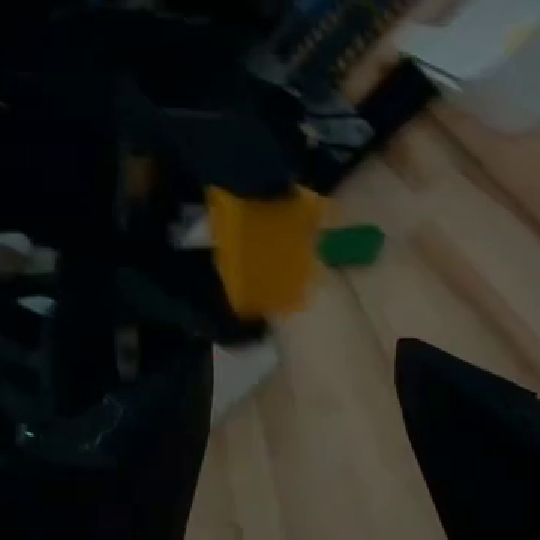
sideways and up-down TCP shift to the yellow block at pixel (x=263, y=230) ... Left: 1.1 cm, up: 2.7 cm.
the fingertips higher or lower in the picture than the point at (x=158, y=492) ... Higher.
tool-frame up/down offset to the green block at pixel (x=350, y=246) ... Down: 8.2 cm.
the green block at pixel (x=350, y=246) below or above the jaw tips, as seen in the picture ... Above.
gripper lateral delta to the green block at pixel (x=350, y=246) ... Right: 6.9 cm.
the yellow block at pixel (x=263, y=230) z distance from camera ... 10.7 cm.
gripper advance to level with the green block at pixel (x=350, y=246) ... 33.8 cm.
